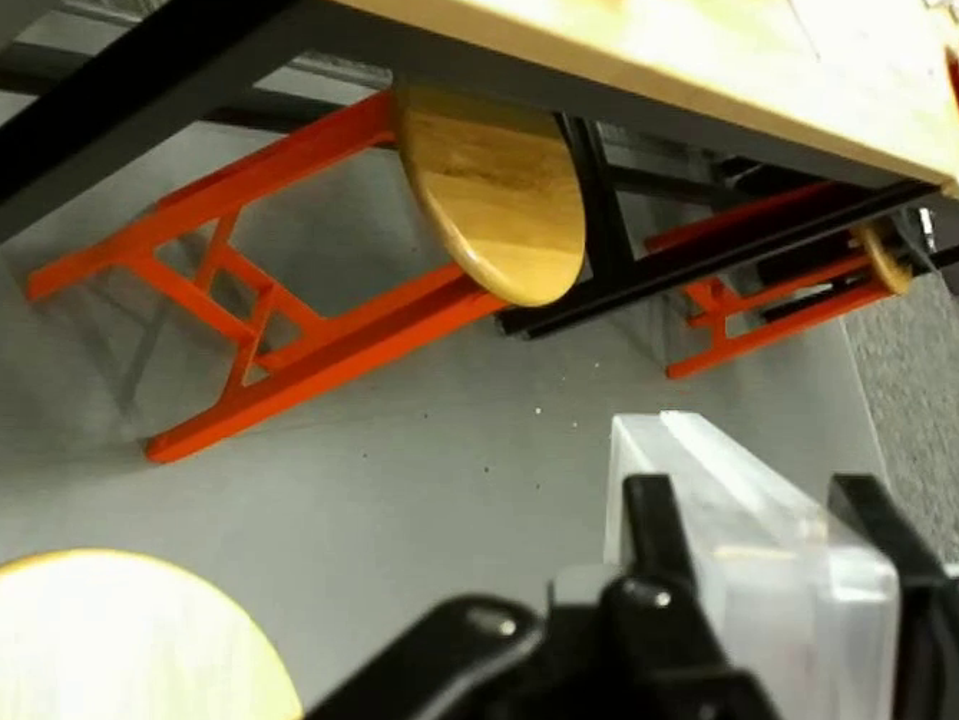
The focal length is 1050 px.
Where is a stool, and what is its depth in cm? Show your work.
Position in the image: (485, 155)
Edge pixels: (266, 147), (362, 373)
Size in pixels = √((362 − 266)² + (373 − 147)²) = 246 px
True size ≈ 27.0 cm
Depth = focal length × true size ÷ size in pixels = 1050 × 27.0 ÷ 246 = 115.2 cm
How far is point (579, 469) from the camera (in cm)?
223.0
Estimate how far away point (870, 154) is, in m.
1.345
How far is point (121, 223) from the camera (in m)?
1.488
